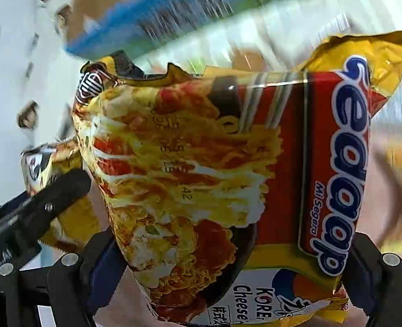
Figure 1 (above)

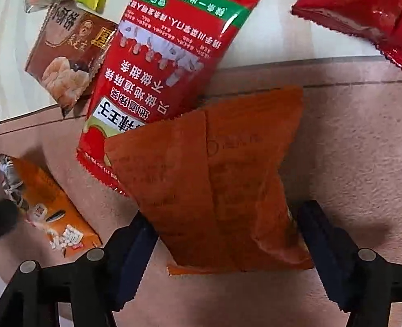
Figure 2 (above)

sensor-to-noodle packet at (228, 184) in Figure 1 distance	2.7 in
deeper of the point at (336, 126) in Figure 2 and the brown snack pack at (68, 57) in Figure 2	the brown snack pack at (68, 57) in Figure 2
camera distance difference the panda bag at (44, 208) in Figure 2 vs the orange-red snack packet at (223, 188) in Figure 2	3.8 in
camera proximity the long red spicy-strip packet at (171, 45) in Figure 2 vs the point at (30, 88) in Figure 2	the long red spicy-strip packet at (171, 45) in Figure 2
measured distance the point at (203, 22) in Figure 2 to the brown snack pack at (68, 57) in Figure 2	3.8 in
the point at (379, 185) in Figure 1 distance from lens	7.7 in
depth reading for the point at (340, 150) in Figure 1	2.3 in
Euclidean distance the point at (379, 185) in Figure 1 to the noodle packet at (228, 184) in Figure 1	8.0 in
